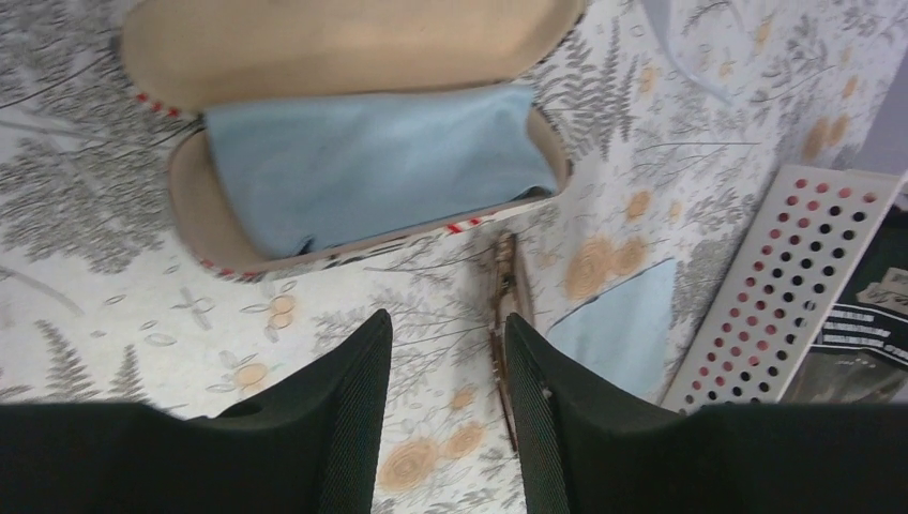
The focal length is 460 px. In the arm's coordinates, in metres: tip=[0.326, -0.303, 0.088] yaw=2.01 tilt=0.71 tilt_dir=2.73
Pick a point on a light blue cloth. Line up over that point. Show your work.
Light blue cloth: pixel (345, 168)
Going straight down, the gripper lands at: (356, 240)
Gap right in the image ≈ -0.009 m
Gap up in the image ≈ 0.039 m
Image right, in the arm's axes = (cos(yaw), sin(yaw)) = (cos(2.01), sin(2.01)) = (-0.425, 0.905)
Image up, in the arm's axes = (-sin(yaw), cos(yaw)) = (-0.905, -0.425)
Move = gap right × image right + gap up × image up = -0.009 × (-0.425, 0.905) + 0.039 × (-0.905, -0.425) = (-0.031, -0.025) m
New position = tip + move = (0.326, -0.303) + (-0.031, -0.025) = (0.295, -0.328) m
Distance to move = √((-0.031)² + (-0.025)²) = 0.040 m
Lined up before the move (within 0.02 m)? 0.040 ≥ 0.02, so no
